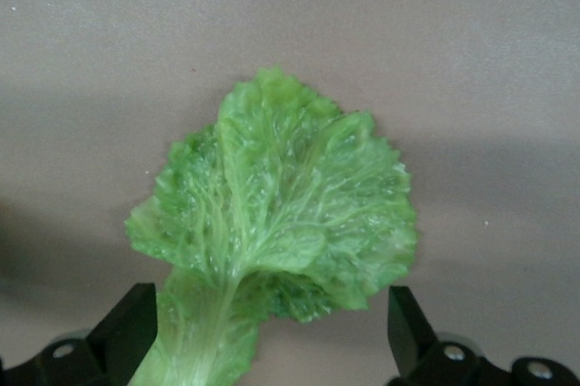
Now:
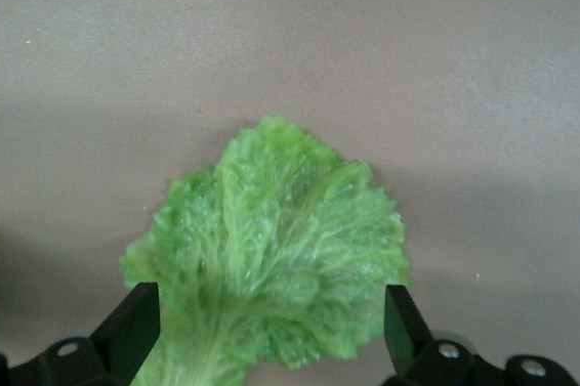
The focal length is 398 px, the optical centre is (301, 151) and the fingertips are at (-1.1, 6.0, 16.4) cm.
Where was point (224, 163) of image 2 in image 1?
[221, 118]
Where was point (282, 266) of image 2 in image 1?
[287, 221]
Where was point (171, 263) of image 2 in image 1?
[177, 225]
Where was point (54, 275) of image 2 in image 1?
[62, 243]
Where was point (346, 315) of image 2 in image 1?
[354, 267]
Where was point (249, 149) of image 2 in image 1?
[246, 103]
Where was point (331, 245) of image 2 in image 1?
[336, 198]
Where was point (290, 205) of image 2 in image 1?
[292, 160]
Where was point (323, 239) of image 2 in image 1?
[327, 192]
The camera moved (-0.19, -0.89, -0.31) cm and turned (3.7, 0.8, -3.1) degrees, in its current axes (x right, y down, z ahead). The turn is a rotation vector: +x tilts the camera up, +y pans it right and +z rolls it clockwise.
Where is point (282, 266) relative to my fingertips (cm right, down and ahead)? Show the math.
Same point in image 1: (287, 221)
Lens distortion: small
With the camera's turn undone = (287, 221) rotated by (-3.7, -0.8, 3.1) degrees = (277, 247)
Shift in y = 247 − 266 = -19 px
Pixels from centre = 247 − 151 = 96 px
Depth = (focal length × move down − pixels from centre × move ahead) / shift = (398 × (-0.89) − 96 × (-0.31)) / (-19) = (-354.22 − (-29.76)) / (-19) = -324.46 / (-19) = 17.1 cm
Right of the camera = (x − centre x) × depth / focal length = (282 − 301) × 17.1 / 398 = -0.8 cm
Down from the camera = (y − centre y) × depth / focal length = (266 − 151) × 17.1 / 398 = 4.9 cm
From the fingertips = (right, down, depth) − fingertips = (-0.8, 4.9, 17.1) − (-1.1, 6.0, 16.4) = (0.3, -1.1, 0.7) cm
Between the fingers? maybe
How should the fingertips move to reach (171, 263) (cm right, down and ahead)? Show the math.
Same point in image 1: (177, 225)
Lens distortion: small
With the camera's turn undone = (177, 225) rotated by (-3.7, -0.8, 3.1) degrees = (165, 245)
Shift in y = 245 − 263 = -18 px
Pixels from centre = 245 − 151 = 94 px
Depth = (focal length × move down − pixels from centre × move ahead) / shift = (398 × (-0.89) − 94 × (-0.31)) / (-18) = (-354.22 − (-29.14)) / (-18) = -325.08 / (-18) = 18.1 cm
Right of the camera = (x − centre x) × depth / focal length = (171 − 301) × 18.1 / 398 = -5.9 cm
Down from the camera = (y − centre y) × depth / focal length = (263 − 151) × 18.1 / 398 = 5.1 cm
From the fingertips = (right, down, depth) − fingertips = (-5.9, 5.1, 18.1) − (-1.1, 6.0, 16.4) = (-4.8, -0.9, 1.7) cm
Between the fingers? no
